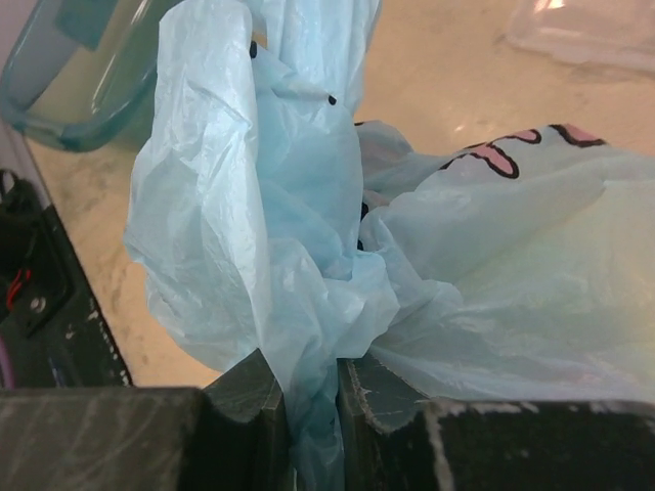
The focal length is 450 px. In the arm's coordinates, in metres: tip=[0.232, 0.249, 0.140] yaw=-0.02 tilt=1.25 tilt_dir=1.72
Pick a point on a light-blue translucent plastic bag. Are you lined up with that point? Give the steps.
Light-blue translucent plastic bag: at (550, 275)
Where the gripper would land, going straight down: (420, 374)
Error right in the picture ≈ 0.073 m
Error up in the picture ≈ 0.017 m
Picture right, in the arm's axes = (cos(yaw), sin(yaw)) = (cos(-0.02), sin(-0.02)) = (1.000, -0.020)
Picture up, in the arm's axes = (-sin(yaw), cos(yaw)) = (0.020, 1.000)
Move = error right × picture right + error up × picture up = 0.073 × (1.000, -0.020) + 0.017 × (0.020, 1.000) = (0.073, 0.016) m
Goal = tip + move = (0.232, 0.249) + (0.073, 0.016) = (0.305, 0.265) m
Distance to move = √(0.073² + 0.016²) = 0.075 m
Lined up (within 0.02 m)? 0.075 ≥ 0.02, so no
